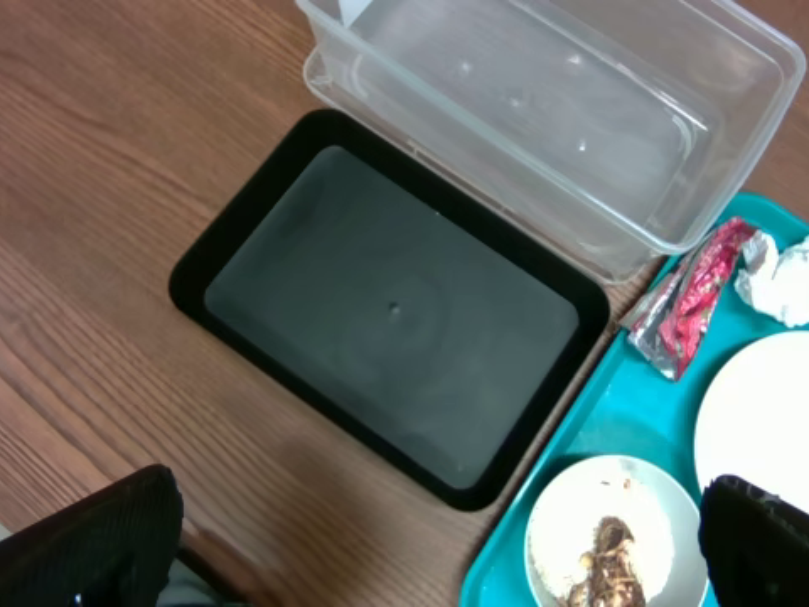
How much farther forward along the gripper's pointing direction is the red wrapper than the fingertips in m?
0.285 m
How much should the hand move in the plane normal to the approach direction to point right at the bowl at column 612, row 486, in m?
Right by 0.119 m, down by 0.211 m
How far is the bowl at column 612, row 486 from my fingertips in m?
0.326 m
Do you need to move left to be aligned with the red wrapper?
Nope
